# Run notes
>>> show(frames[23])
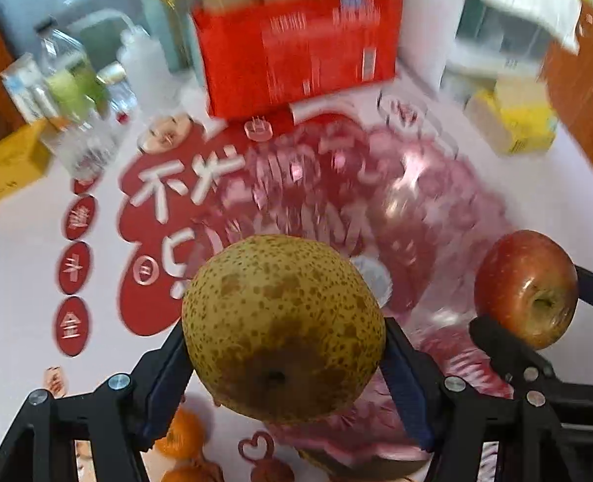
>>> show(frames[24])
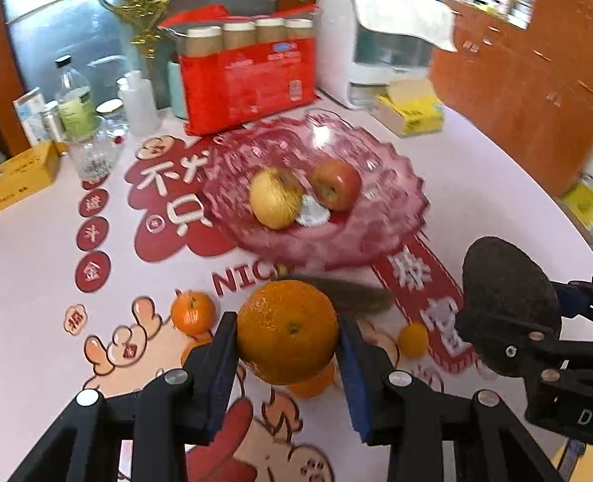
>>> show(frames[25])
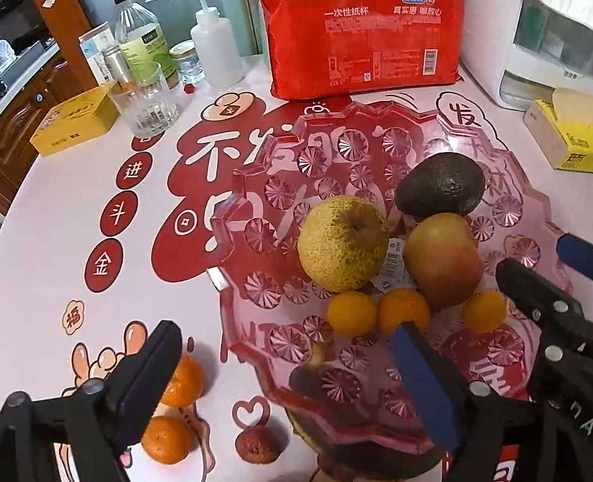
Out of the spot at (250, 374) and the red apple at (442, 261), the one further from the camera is the spot at (250, 374).
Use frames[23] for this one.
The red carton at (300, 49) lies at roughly 0.298 m from the camera.
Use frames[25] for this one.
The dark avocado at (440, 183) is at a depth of 0.215 m.
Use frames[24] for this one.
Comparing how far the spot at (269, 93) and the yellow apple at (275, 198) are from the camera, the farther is the spot at (269, 93).
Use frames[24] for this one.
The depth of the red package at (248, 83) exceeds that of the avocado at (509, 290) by 0.352 m.
